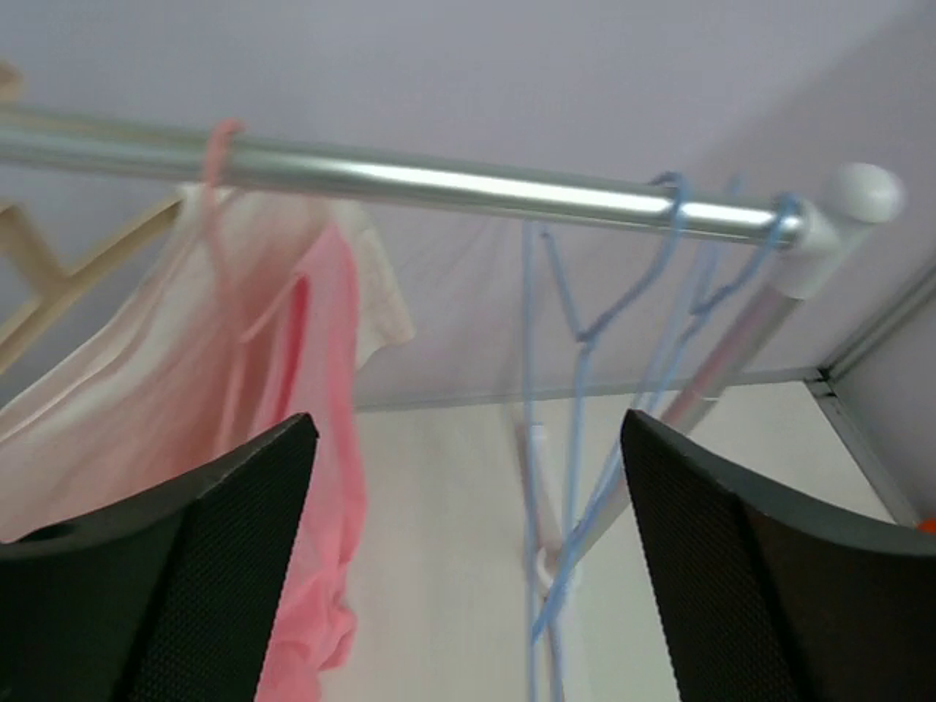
fingertip-to-pink t-shirt @ column 329, row 329 lateral offset: 0.11 metres to the left
depth reading for the rail @ column 439, row 182: 0.21 metres
the pink t-shirt @ column 329, row 329 ahead of fingertips along the tool axis: 0.22 metres
the rail @ column 439, row 182 horizontal side vs hand: left
